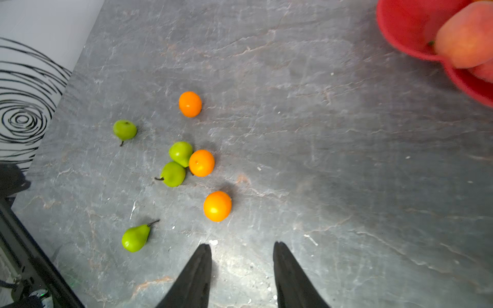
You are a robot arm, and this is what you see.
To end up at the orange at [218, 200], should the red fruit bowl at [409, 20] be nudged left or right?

left

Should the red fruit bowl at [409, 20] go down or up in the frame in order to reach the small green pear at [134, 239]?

down

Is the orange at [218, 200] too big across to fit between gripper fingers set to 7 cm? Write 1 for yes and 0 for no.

0

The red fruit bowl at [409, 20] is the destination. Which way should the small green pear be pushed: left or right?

right

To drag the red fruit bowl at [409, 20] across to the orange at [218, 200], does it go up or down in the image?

down

